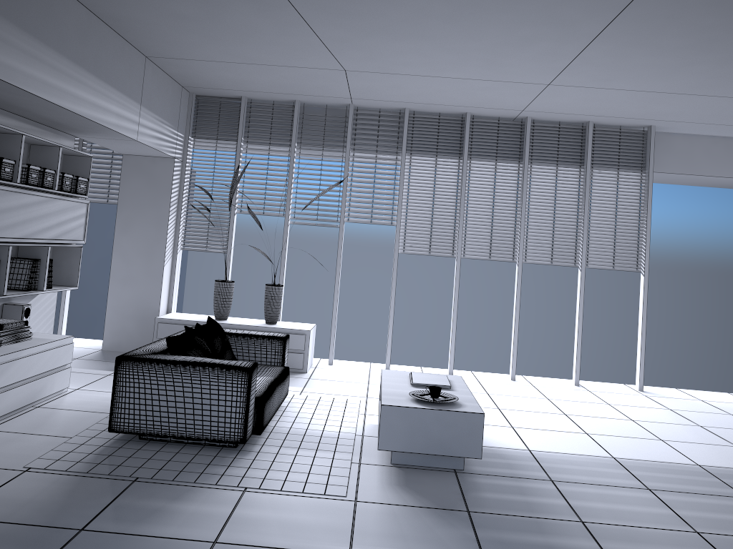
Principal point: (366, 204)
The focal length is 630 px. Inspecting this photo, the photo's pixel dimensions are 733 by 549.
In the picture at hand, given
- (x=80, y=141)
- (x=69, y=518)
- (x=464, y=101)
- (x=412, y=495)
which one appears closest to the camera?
(x=69, y=518)

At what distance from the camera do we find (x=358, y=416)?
5102 millimetres

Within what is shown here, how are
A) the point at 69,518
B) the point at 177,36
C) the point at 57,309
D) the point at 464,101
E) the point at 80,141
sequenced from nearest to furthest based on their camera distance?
the point at 69,518 < the point at 177,36 < the point at 464,101 < the point at 80,141 < the point at 57,309

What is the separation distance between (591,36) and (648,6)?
64 cm

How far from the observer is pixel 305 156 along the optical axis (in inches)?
339

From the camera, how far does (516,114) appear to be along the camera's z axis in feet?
24.1

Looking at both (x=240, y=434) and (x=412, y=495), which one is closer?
(x=412, y=495)

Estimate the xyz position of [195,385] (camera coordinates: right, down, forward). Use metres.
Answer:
(-1.09, 1.15, 4.00)

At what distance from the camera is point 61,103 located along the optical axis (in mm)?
4659

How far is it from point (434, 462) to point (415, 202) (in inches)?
151

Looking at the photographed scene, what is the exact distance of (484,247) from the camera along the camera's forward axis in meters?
7.42

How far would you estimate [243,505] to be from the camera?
3.23 m

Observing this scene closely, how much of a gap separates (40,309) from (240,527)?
3663 mm

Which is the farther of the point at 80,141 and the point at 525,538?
the point at 80,141

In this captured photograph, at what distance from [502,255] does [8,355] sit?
16.8ft

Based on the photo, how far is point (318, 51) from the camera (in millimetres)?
5546

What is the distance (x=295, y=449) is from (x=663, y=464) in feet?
8.53

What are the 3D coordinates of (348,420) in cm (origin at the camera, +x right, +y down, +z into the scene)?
(-14, 170, 495)

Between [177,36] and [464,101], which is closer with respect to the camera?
[177,36]

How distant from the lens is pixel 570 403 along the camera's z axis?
20.4 ft

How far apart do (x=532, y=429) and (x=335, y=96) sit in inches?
160

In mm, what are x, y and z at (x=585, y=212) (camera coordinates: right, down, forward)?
(2538, 95, 7298)

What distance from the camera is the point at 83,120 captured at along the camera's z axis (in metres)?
5.16
